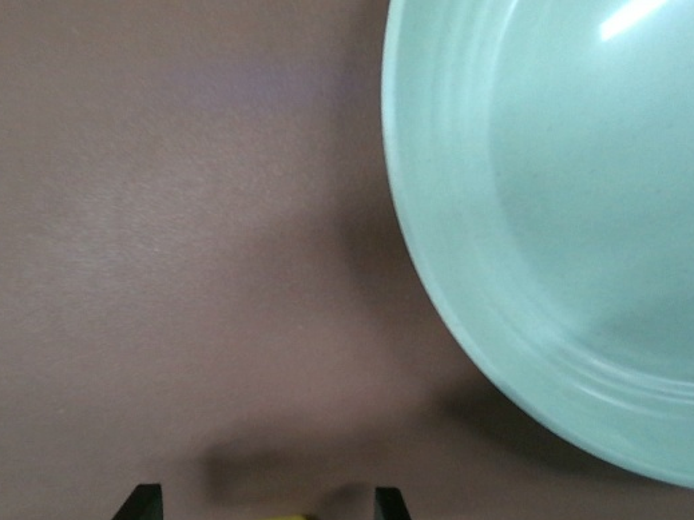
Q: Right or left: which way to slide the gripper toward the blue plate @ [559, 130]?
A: Right
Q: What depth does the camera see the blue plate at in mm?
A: 139mm
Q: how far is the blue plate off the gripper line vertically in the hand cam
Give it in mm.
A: Up: 114mm
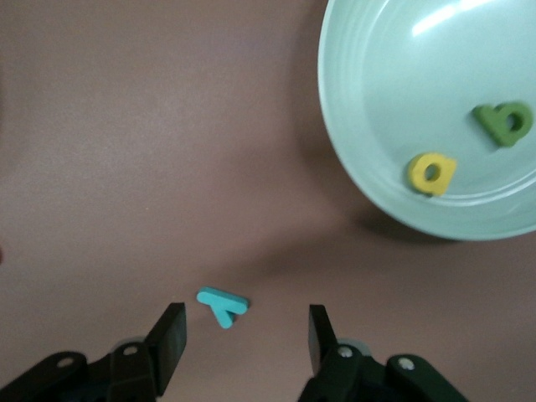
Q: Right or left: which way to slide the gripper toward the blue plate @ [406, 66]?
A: Right
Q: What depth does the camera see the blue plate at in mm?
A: 192mm
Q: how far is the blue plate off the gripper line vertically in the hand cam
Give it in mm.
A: Up: 137mm
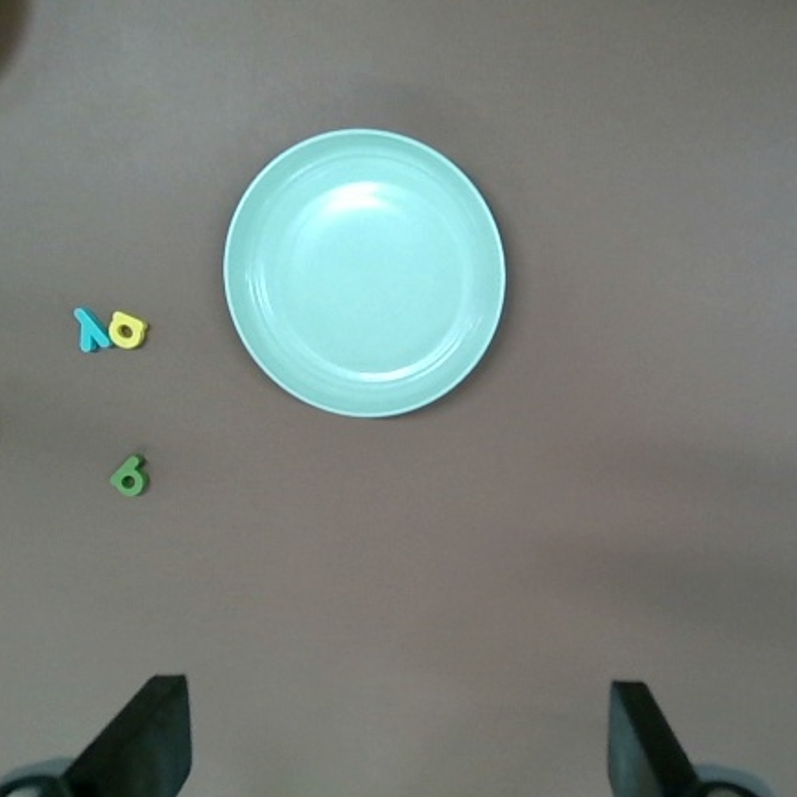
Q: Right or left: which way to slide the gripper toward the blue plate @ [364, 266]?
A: Left
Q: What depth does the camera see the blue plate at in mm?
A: 519mm
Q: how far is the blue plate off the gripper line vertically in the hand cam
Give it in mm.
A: Up: 141mm
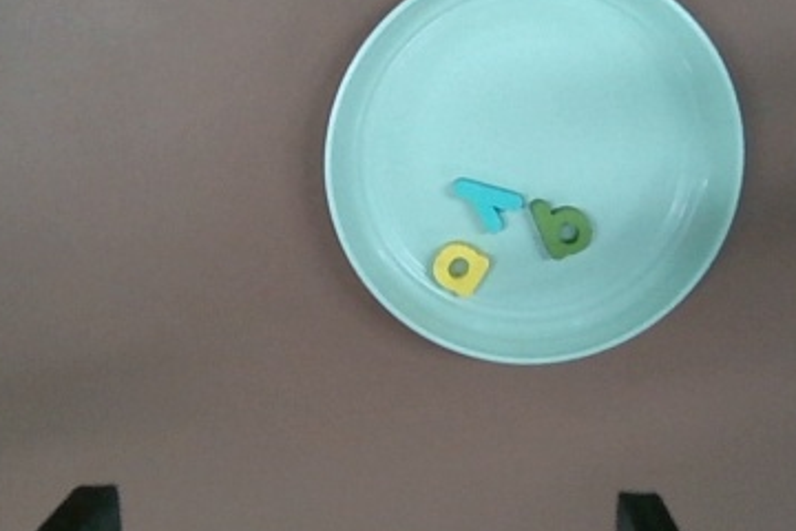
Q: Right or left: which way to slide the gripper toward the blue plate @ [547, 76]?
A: Right
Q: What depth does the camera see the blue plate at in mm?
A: 416mm
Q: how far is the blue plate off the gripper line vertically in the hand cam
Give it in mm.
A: Up: 90mm
